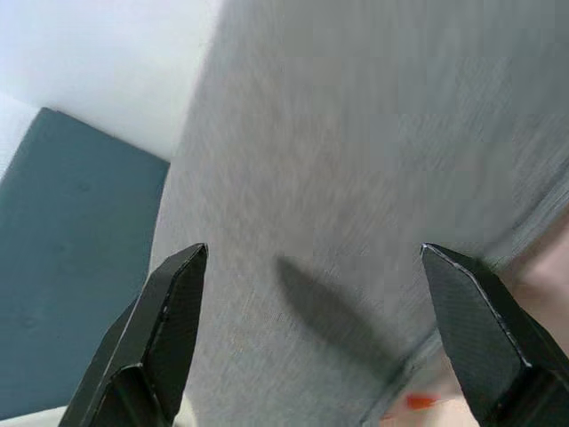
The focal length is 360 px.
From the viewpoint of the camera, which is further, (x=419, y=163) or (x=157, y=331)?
(x=419, y=163)

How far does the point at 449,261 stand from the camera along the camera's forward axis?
93mm

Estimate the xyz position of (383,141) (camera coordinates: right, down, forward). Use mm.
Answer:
(31, -21, 115)

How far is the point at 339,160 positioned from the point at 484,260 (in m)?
0.055

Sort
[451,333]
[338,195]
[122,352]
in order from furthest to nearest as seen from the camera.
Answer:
[338,195] → [451,333] → [122,352]

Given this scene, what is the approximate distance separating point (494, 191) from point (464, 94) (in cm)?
2.8

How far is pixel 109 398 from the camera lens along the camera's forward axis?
61 millimetres

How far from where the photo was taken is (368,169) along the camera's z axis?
0.120 m

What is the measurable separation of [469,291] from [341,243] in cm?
4.5

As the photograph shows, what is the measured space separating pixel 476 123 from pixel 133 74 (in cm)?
94.9

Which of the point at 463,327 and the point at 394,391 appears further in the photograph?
the point at 394,391

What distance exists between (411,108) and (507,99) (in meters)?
0.026

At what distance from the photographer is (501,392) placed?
0.232ft

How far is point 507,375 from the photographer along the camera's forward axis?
70mm

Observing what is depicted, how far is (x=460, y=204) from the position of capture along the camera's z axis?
102 millimetres

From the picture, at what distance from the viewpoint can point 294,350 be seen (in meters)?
0.131

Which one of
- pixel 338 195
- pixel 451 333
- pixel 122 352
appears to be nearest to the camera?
pixel 122 352

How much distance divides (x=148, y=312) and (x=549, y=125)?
0.336ft

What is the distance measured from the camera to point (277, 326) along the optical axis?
0.430ft

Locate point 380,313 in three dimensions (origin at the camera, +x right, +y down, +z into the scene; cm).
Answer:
(2.9, 3.2, 11.0)

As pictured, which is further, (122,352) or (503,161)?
(503,161)

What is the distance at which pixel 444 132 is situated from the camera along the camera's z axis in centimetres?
10.4

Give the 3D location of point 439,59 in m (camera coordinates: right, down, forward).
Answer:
(0.044, -0.042, 0.102)
